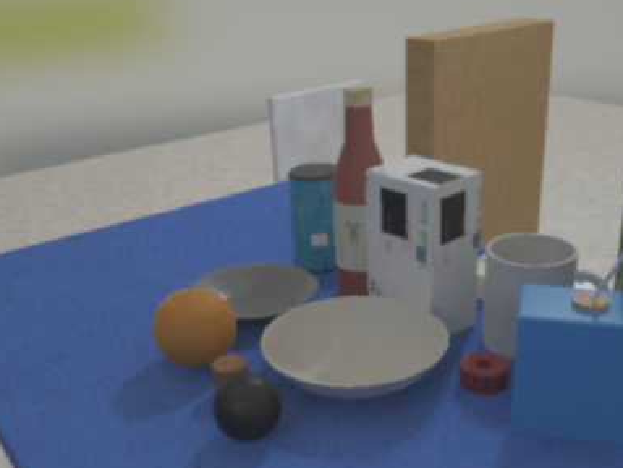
Input: Guess how far the bottle at 353,191 is from the lens.
Output: 0.817 m
Input: Tell me how far into the scene the ball at 246,407 sits, measured from the camera.
Output: 0.603 m
Input: The box at 424,237: less than 1 m from camera? True or false?
Output: true
